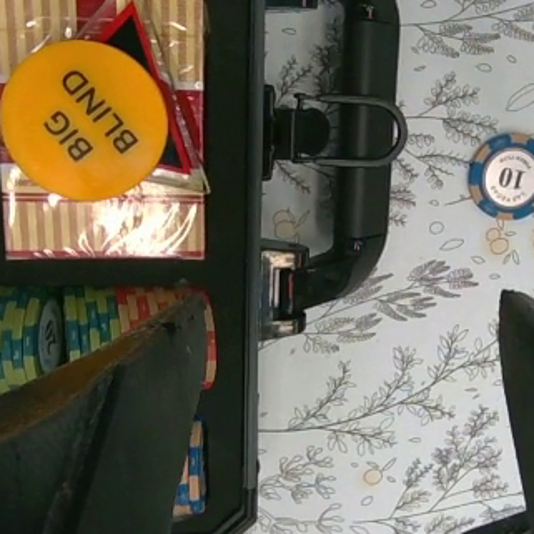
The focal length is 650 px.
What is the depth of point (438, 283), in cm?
30.8
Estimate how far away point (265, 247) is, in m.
0.244
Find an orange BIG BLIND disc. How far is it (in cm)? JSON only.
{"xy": [80, 110], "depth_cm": 19.6}
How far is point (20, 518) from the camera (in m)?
0.068
